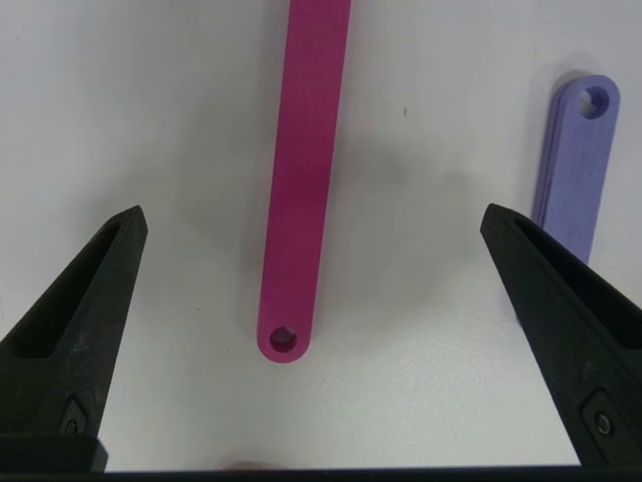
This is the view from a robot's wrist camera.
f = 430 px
**Question:** Which one's nearer, pixel 369,411 or pixel 248,74?
**Answer:** pixel 248,74

**Question:** I wonder if pixel 83,231 is further away from the camera than pixel 570,380. Reply YES or NO.
**Answer:** YES

**Question:** Quick one: depth of pixel 367,233? [cm] Roughly is fine. Number only.
**Answer:** 15

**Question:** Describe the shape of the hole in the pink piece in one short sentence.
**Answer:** The hole is round.

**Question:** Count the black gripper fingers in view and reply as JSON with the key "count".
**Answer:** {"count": 2}

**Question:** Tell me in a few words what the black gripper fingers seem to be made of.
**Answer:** Black plastic, it seems

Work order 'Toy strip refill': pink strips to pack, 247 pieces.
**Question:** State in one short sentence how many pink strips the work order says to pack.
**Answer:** The work order says to pack 247 pieces.

